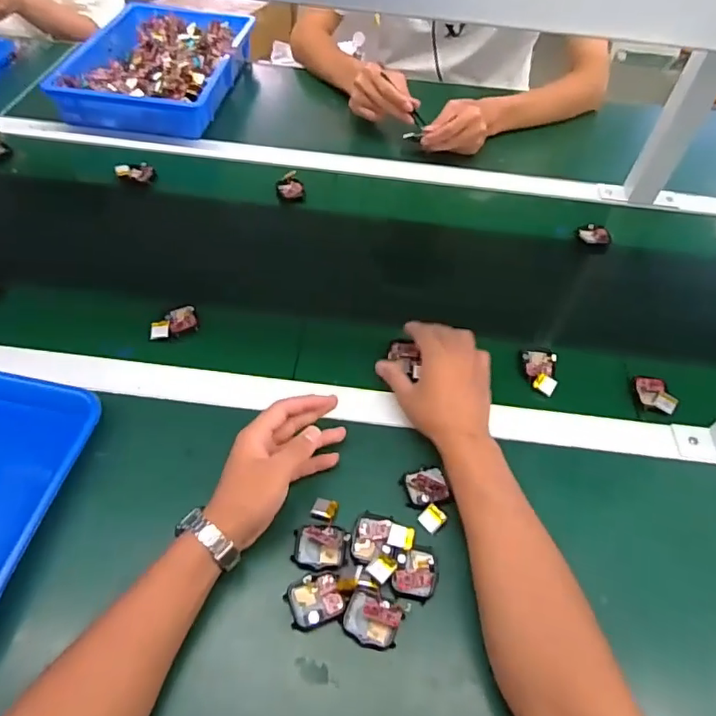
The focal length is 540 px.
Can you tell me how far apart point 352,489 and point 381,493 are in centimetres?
2.8

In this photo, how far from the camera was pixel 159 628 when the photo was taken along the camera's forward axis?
0.396m

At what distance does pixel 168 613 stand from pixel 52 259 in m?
0.462

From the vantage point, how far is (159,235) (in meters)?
0.718

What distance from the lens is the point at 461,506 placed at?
468 millimetres

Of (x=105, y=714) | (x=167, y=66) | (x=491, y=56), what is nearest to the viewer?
(x=105, y=714)

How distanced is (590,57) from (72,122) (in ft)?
2.712

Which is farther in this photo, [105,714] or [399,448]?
[399,448]

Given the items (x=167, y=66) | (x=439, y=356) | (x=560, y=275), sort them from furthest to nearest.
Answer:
(x=167, y=66) → (x=560, y=275) → (x=439, y=356)

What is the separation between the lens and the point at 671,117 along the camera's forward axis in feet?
2.304

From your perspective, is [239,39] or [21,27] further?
[21,27]

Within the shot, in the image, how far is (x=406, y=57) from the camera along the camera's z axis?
1071 millimetres

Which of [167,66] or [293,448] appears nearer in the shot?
[293,448]

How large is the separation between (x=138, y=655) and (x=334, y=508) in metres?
0.185

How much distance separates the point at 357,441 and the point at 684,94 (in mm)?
606

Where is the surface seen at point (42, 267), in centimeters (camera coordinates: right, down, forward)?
(-37.8, -10.8, 64.8)

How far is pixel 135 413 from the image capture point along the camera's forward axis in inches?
20.70

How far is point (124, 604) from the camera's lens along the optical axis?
1.296 feet

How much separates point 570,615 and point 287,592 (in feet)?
0.711

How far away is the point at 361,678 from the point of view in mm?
418

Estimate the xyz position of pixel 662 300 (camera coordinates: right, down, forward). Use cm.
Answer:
(45.3, -8.6, 80.5)

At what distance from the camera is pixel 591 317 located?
2.846ft

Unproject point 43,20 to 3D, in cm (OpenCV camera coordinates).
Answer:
(-55.9, -59.9, 96.1)
